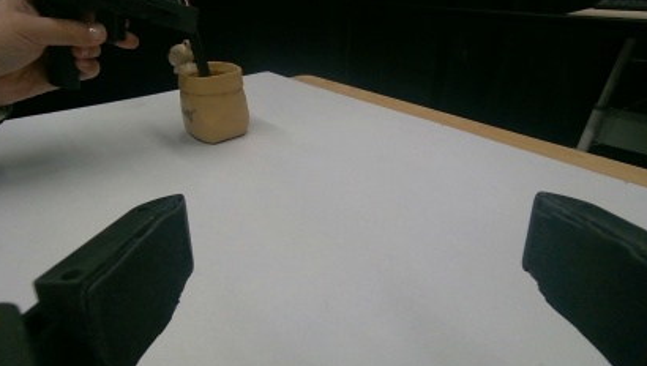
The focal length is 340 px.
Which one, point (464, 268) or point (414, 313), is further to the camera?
point (464, 268)

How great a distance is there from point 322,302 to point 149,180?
8.71 inches

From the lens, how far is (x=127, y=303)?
0.064 meters

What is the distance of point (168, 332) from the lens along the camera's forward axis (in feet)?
0.625

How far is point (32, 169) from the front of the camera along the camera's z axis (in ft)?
1.143

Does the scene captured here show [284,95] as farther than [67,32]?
Yes

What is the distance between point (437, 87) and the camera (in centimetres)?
155.9

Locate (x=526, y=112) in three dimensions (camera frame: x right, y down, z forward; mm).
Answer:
(1094, -379, 1832)

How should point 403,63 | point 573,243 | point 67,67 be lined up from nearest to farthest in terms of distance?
point 573,243, point 67,67, point 403,63

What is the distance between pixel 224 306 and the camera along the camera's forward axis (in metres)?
0.205

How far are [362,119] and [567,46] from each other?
174.4cm

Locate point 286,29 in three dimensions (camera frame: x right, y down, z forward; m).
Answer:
(-0.144, -0.597, 1.328)

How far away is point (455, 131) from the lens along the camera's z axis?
43.6cm

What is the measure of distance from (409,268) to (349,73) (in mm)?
1504

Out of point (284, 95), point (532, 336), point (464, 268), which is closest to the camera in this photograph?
point (532, 336)

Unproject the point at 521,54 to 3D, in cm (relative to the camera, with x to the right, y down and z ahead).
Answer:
(99.7, -64.8, 170.7)

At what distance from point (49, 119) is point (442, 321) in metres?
0.547

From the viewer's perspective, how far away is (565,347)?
181 millimetres

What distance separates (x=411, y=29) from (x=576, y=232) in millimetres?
1625

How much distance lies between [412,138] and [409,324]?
270mm

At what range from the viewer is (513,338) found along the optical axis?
18.6 cm

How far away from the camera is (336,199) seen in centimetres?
30.3

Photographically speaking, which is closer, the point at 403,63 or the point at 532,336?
the point at 532,336
